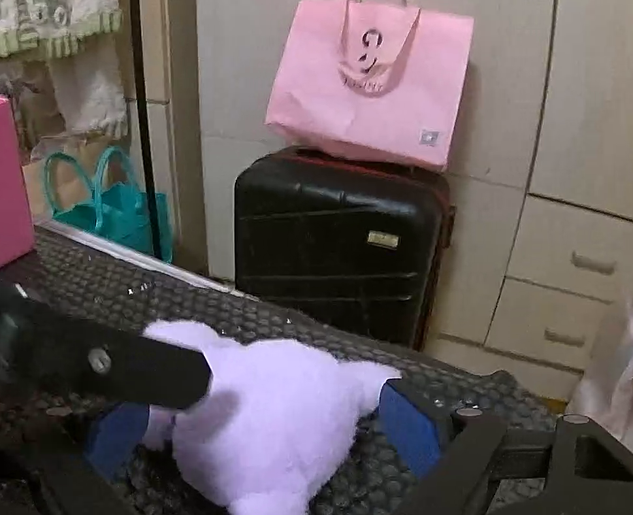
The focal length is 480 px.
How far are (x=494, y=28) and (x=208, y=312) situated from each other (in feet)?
2.507

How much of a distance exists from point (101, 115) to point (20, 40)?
0.350 metres

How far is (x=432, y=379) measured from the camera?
21.9 centimetres

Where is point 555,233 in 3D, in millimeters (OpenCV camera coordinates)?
(484, -52, 896)

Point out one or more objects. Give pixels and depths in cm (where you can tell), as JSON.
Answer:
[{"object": "toy", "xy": [271, 429], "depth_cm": 14.9}, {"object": "teal bag", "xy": [114, 206]}, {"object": "black suitcase", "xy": [336, 239], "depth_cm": 79.0}, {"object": "pink paper bag", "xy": [369, 82], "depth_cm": 76.1}]

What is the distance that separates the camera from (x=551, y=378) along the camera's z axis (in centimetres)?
105.2

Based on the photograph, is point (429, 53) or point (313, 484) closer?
point (313, 484)

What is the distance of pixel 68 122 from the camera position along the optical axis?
1.151 meters

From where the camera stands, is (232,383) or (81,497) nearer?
(81,497)

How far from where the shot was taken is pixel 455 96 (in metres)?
0.716

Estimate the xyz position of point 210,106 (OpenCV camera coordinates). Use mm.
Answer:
(-227, -335, 1017)

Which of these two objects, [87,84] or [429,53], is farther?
[87,84]

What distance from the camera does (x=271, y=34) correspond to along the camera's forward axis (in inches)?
35.32

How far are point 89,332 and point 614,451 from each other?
108mm

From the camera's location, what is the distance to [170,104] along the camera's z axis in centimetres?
118.3

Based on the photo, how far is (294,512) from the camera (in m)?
0.132

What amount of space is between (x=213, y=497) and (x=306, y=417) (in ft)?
0.134

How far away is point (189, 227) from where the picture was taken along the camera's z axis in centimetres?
130.3
